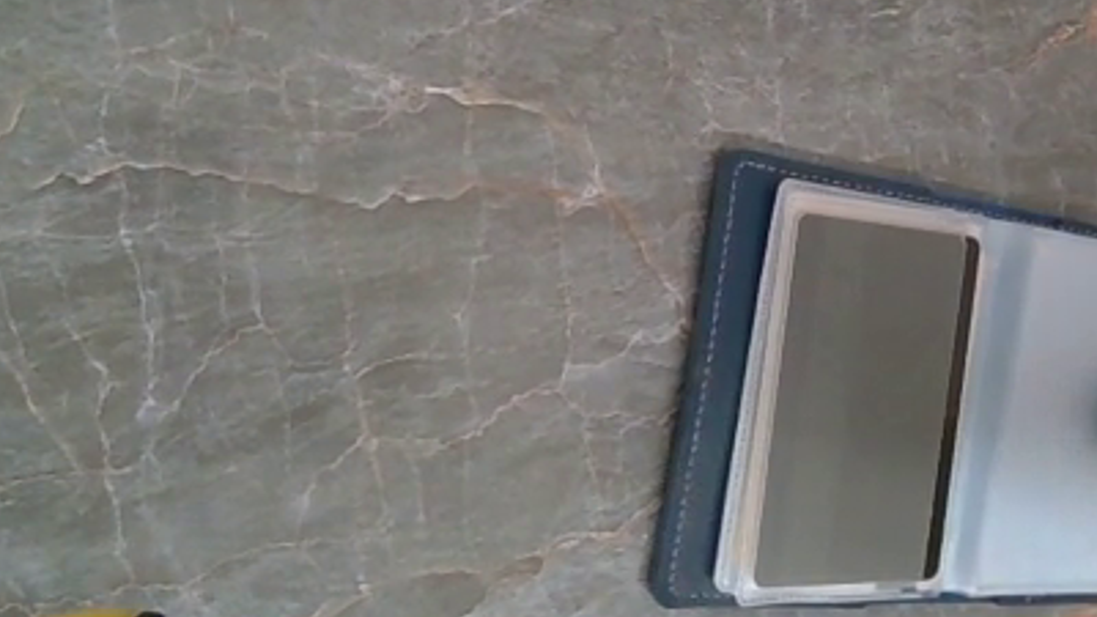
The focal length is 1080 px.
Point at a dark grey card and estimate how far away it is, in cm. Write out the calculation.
Location: (870, 379)
Endpoints: (844, 581), (889, 225)
Size in the image = √((889 − 844)² + (581 − 225)²) = 359 px
Real size ≈ 8.4 cm
Distance from the camera = focal length × real size / size in the image = 1080 × 8.4 / 359 = 25.3 cm
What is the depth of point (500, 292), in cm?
22.3
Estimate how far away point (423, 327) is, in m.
0.217
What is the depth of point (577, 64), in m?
0.227
